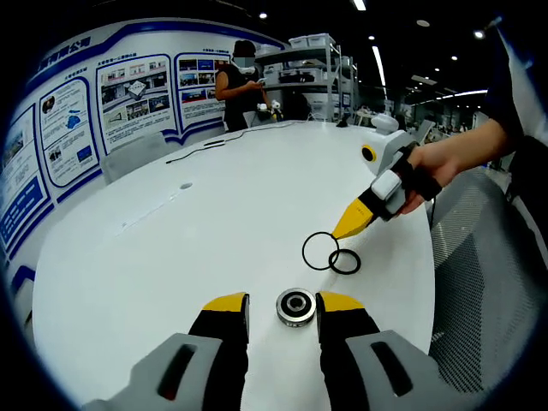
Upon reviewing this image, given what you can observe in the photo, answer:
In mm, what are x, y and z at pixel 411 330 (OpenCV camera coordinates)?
(150, 138, 129)

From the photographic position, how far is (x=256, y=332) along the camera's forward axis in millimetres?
157

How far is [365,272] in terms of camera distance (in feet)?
0.697

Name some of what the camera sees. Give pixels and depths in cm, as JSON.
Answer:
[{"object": "person", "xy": [243, 77], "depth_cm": 129.9}]

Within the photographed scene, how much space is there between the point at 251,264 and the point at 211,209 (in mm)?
176

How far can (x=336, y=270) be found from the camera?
0.715 feet

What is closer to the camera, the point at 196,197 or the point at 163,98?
the point at 196,197

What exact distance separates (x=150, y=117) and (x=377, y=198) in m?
2.280

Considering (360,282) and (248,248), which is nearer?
(360,282)

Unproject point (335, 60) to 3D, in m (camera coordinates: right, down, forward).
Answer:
(0.902, -2.421, 2.084)

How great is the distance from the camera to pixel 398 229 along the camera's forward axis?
0.274 m

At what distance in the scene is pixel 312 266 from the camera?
22.9cm

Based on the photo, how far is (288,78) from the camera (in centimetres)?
207.6

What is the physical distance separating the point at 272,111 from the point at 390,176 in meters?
1.619

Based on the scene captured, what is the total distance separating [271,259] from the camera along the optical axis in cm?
24.6

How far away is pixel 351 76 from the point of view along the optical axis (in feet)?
8.418

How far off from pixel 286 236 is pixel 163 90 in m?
2.296

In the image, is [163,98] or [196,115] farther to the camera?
[196,115]
